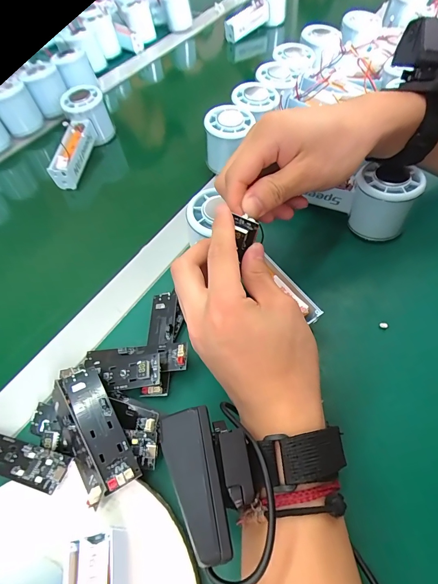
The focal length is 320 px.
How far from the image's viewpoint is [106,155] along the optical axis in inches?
19.01

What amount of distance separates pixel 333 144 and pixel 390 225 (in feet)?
0.400

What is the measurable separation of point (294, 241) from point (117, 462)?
0.252 m

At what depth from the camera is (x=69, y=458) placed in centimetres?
21.7

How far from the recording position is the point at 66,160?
0.399 metres

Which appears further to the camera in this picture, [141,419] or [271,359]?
[141,419]

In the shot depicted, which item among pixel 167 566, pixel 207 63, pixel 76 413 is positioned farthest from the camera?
pixel 207 63

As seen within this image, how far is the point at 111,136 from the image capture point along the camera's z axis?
46.8 centimetres

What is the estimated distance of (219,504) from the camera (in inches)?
6.10

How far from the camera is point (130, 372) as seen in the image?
248mm

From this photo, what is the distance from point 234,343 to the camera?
0.186m

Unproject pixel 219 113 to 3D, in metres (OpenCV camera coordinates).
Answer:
(0.001, -0.208, 0.369)

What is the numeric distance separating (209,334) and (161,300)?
112mm

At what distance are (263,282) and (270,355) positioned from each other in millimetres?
55

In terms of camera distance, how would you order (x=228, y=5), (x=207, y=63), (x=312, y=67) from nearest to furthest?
(x=312, y=67)
(x=228, y=5)
(x=207, y=63)

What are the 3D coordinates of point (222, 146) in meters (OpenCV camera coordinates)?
(0.004, -0.162, 0.354)

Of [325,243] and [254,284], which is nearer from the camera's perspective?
[254,284]

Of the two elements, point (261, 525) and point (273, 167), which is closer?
point (261, 525)

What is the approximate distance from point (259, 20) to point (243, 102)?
43.4 cm

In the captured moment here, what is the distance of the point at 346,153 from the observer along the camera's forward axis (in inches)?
9.00

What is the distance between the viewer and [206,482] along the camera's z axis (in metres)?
0.162

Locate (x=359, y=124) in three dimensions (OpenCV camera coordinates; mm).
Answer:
(100, -120, 228)

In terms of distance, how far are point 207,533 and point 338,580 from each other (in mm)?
62
